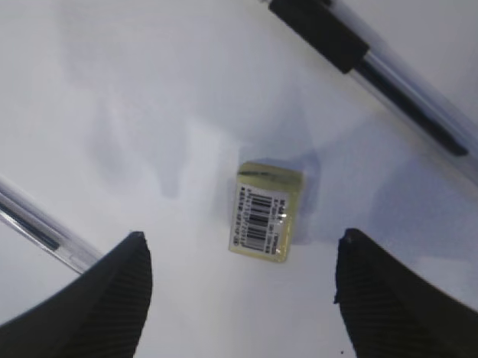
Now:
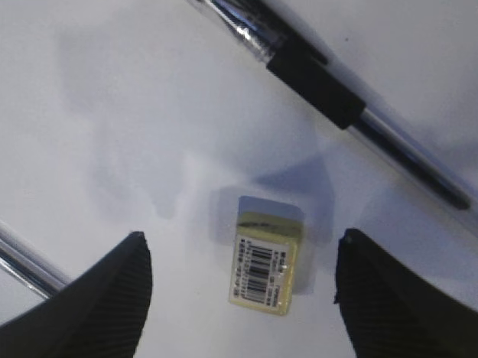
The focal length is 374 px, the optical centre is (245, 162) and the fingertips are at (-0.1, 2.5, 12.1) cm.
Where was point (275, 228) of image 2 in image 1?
[275, 177]
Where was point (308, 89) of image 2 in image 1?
[311, 30]
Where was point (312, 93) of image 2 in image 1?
[315, 35]
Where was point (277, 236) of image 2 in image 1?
[277, 184]
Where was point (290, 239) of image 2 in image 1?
[289, 188]
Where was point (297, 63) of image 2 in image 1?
[301, 2]
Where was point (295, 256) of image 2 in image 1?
[294, 204]
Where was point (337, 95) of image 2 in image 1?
[340, 36]
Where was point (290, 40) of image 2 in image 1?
out of view
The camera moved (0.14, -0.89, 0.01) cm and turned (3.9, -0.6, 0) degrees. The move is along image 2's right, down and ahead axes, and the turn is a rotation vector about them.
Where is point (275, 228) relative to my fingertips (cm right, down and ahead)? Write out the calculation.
Same point in image 1: (275, 177)
Lens distortion: small
Without the rotation = (275, 177) rotated by (-3.9, 0.6, 0) degrees = (279, 203)
Shift in y = 203 - 228 = -25 px
Pixels from centre = 203 - 162 = 41 px
Depth = (focal length × move down - pixels from centre × move ahead) / shift = (374 × (-0.89) - 41 × 0.01) / (-25) = (-332.86 - 0.41) / (-25) = -333.27 / (-25) = 13.3 cm
Right of the camera = (x - centre x) × depth / focal length = (275 - 245) × 13.3 / 374 = 1.1 cm
Down from the camera = (y - centre y) × depth / focal length = (228 - 162) × 13.3 / 374 = 2.3 cm
From the fingertips = (right, down, depth) - fingertips = (1.1, 2.3, 13.3) - (-0.1, 2.5, 12.1) = (1.2, -0.2, 1.2) cm
Is that point where the fingertips would close? maybe
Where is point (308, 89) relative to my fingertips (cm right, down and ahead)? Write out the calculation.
Same point in image 1: (311, 30)
Lens distortion: small
Without the rotation = (311, 30) rotated by (-3.9, 0.6, 0) degrees = (314, 58)
Shift in y = 58 - 89 = -31 px
Pixels from centre = 58 - 162 = -104 px
Depth = (focal length × move down - pixels from centre × move ahead) / shift = (374 × (-0.89) - (-104) × 0.01) / (-31) = (-332.86 - (-1.04)) / (-31) = -331.82 / (-31) = 10.7 cm
Right of the camera = (x - centre x) × depth / focal length = (308 - 245) × 10.7 / 374 = 1.8 cm
Down from the camera = (y - centre y) × depth / focal length = (89 - 162) × 10.7 / 374 = -2.1 cm
From the fingertips = (right, down, depth) - fingertips = (1.8, -2.1, 10.7) - (-0.1, 2.5, 12.1) = (1.9, -4.6, -1.4) cm
Is that point where the fingertips would close? no
